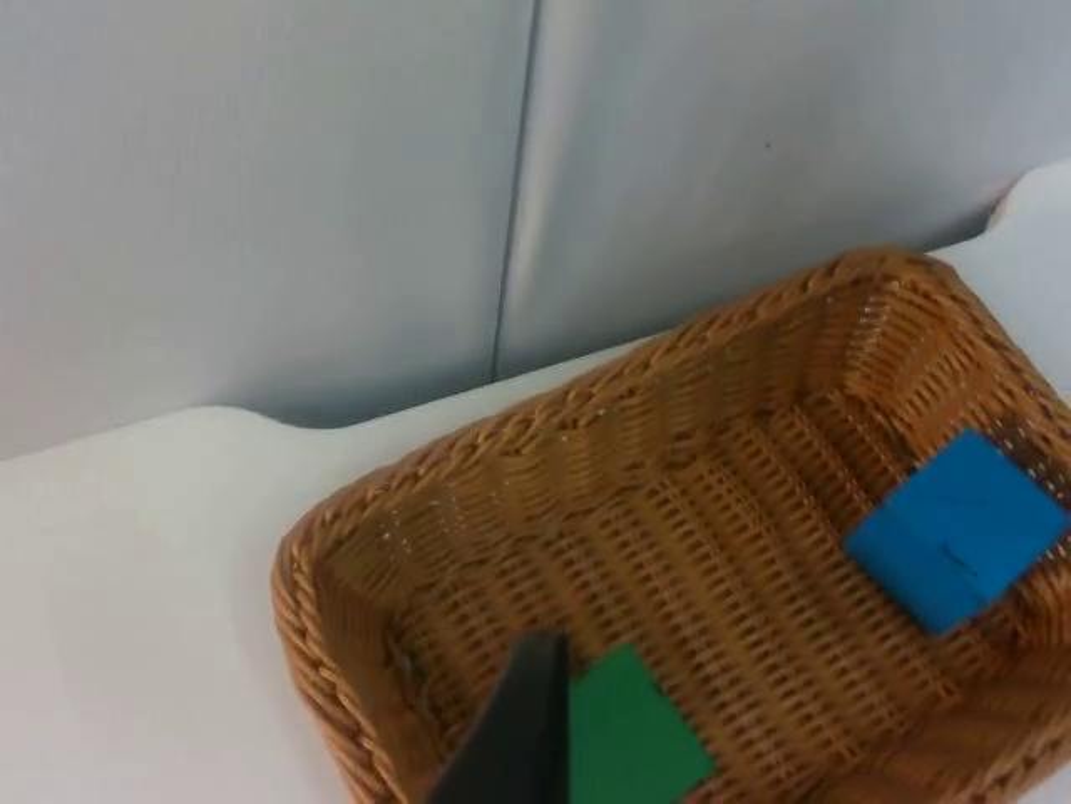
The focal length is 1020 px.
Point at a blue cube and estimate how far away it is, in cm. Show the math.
Pixel: (964, 526)
Opposite edges: (893, 597), (1018, 471)
Span in pixels = sqrt((1018 - 893)**2 + (597 - 471)**2) = 177 px
Actual span ~ 6.6 cm
Distance from the camera = focal length * actual span / span in pixels = 1020 * 6.6 / 177 = 38.0 cm
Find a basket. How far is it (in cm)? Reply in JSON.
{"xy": [663, 503], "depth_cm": 41.8}
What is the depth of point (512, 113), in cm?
34.0
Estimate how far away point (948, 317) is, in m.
0.41
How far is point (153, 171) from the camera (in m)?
0.30
